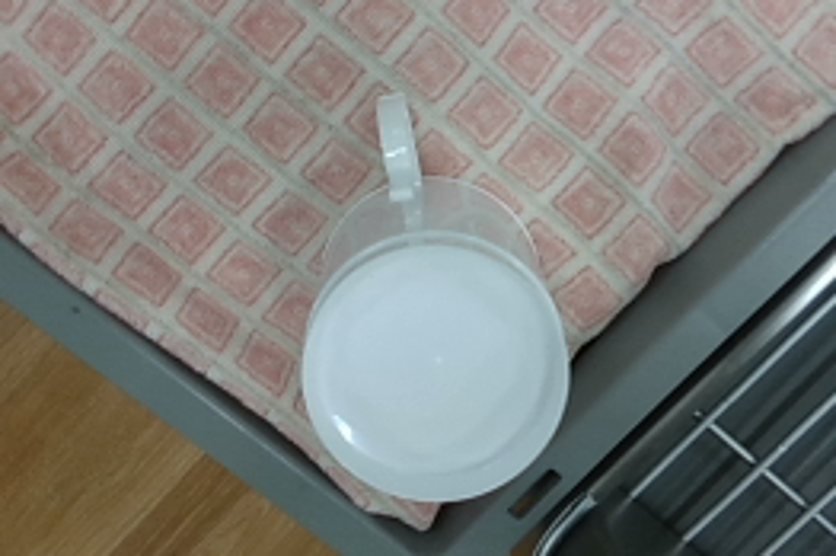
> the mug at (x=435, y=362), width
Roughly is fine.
6 centimeters
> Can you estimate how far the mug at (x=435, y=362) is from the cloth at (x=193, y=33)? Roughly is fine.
13 centimeters
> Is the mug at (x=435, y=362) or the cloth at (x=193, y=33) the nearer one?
The mug
